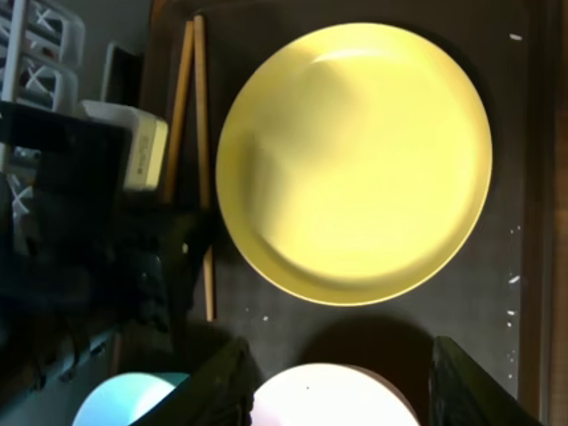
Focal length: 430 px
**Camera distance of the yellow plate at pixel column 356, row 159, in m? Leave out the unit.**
0.294

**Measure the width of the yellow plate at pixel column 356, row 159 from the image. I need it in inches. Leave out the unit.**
7.5

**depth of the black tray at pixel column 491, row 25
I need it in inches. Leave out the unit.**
10.9

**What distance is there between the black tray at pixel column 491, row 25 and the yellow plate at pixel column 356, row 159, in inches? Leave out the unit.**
4.8

